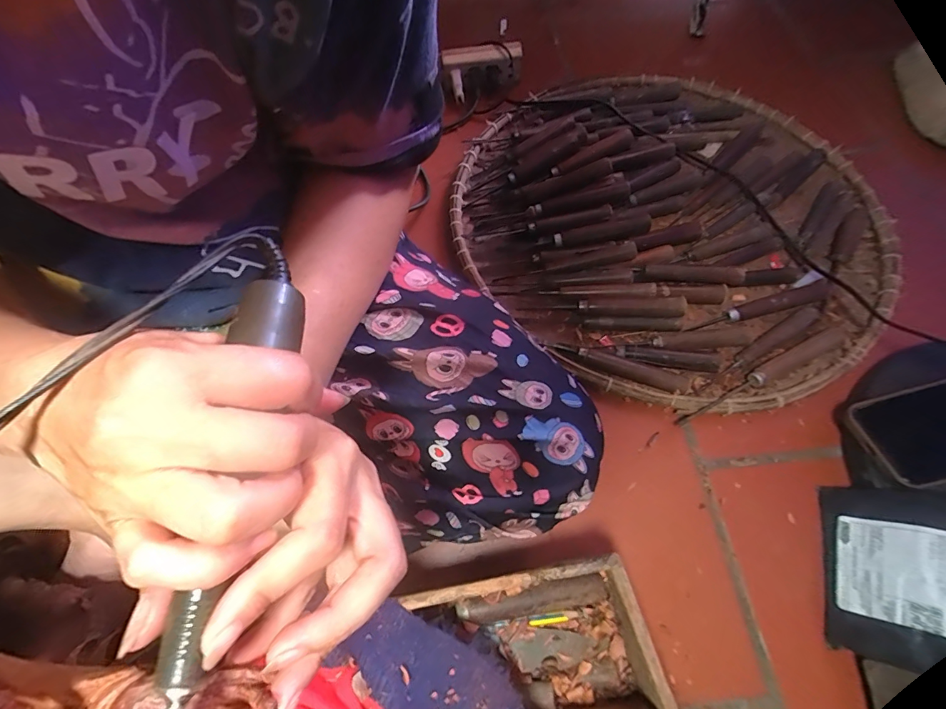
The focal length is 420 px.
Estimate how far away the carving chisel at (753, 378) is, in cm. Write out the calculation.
Edge pixels: (675, 422), (846, 332)
True span ≈ 19.9 cm
Span in the image = √((846 − 675)² + (422 − 332)²) = 193 px
Depth = focal length × true span ÷ span in the image = 420 × 19.9 ÷ 193 = 43.3 cm
